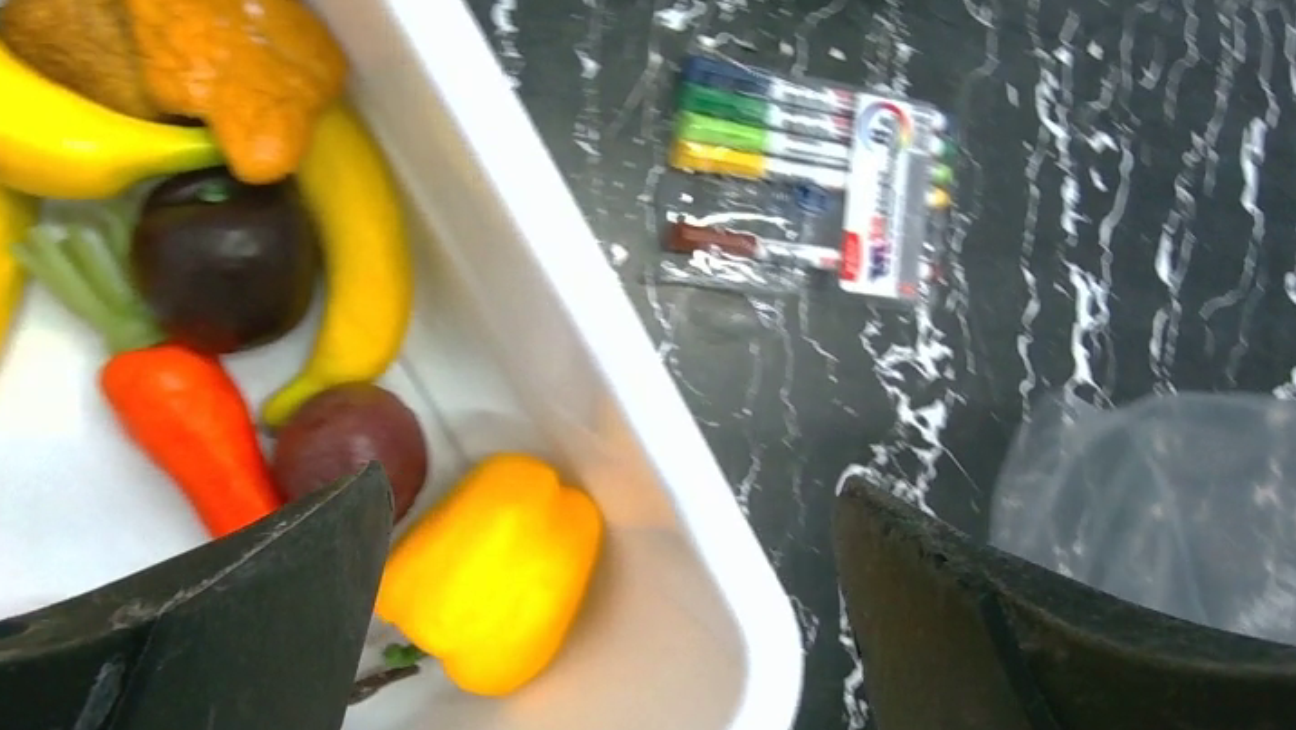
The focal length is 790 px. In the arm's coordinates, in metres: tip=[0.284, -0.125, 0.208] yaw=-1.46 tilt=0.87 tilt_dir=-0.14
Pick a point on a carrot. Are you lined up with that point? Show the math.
Carrot: pixel (171, 392)
Going straight down, the gripper lands at: (494, 422)
Error right in the picture ≈ -0.114 m
Error up in the picture ≈ 0.015 m
Picture right, in the arm's axes = (cos(yaw), sin(yaw)) = (cos(-1.46), sin(-1.46)) = (0.111, -0.994)
Picture up, in the arm's axes = (-sin(yaw), cos(yaw)) = (0.994, 0.111)
Move = error right · picture right + error up · picture up = -0.114 · (0.111, -0.994) + 0.015 · (0.994, 0.111) = (0.002, 0.115) m
New position = tip + move = (0.284, -0.125) + (0.002, 0.115) = (0.286, -0.010) m
Distance to move = √(0.002² + 0.115²) = 0.115 m
Lined up (within 0.02 m)? 0.115 ≥ 0.02, so no
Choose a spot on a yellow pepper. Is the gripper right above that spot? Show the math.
Yellow pepper: pixel (489, 564)
Going straight down, the gripper lands at: (494, 422)
Error right in the picture ≈ -0.008 m
Error up in the picture ≈ -0.045 m
Picture right, in the arm's axes = (cos(yaw), sin(yaw)) = (cos(-1.46), sin(-1.46)) = (0.111, -0.994)
Picture up, in the arm's axes = (-sin(yaw), cos(yaw)) = (0.994, 0.111)
Move = error right · picture right + error up · picture up = -0.008 · (0.111, -0.994) + (-0.045) · (0.994, 0.111) = (-0.046, 0.003) m
New position = tip + move = (0.284, -0.125) + (-0.046, 0.003) = (0.238, -0.122) m
Distance to move = √((-0.046)² + 0.003²) = 0.046 m
Lined up (within 0.02 m)? 0.046 ≥ 0.02, so no
